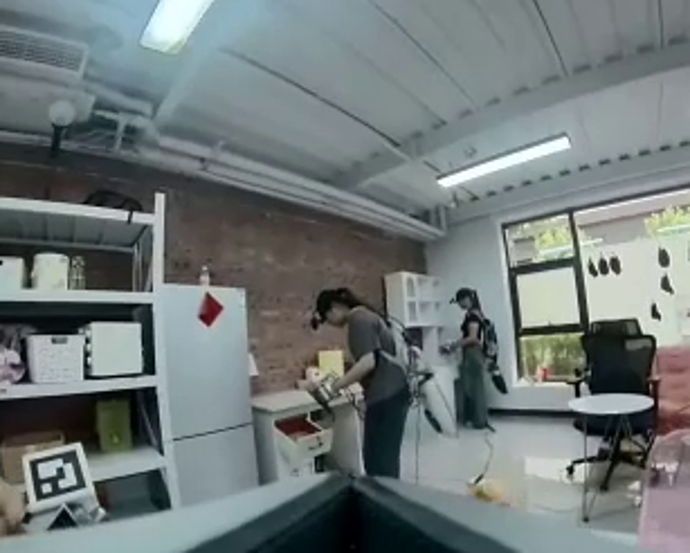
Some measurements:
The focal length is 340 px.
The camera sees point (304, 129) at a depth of 9.5 ft.
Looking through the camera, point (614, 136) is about 9.3 ft away.
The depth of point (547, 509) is 5.4 ft.
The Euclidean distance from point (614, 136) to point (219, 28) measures 12.0 ft.
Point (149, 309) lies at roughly 6.3 ft from the camera.
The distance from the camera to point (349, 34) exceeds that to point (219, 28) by 1.2 ft.
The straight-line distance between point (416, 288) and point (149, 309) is 10.5 ft.
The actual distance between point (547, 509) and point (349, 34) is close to 10.6 ft.
